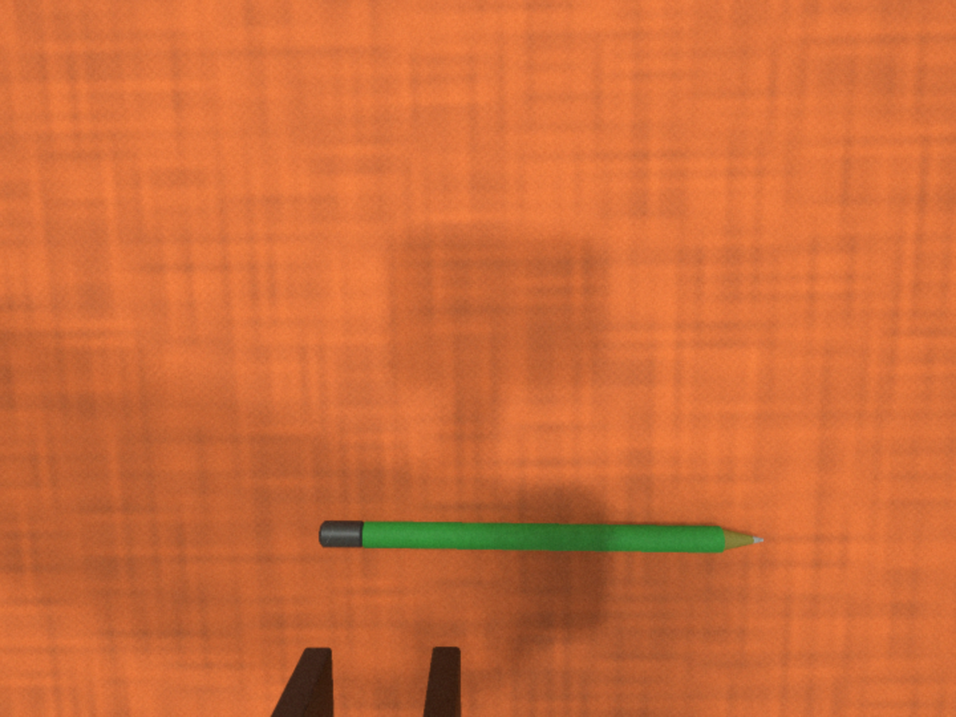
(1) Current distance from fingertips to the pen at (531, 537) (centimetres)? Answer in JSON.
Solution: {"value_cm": 8.1}
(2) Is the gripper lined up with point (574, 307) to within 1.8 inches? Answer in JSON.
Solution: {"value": false}
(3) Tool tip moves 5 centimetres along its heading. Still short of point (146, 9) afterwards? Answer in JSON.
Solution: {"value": true}
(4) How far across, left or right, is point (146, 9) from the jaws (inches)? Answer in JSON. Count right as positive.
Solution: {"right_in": -3.1}
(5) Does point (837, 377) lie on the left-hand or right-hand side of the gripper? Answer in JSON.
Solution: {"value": "right"}
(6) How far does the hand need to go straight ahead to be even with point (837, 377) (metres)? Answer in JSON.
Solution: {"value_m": 0.081}
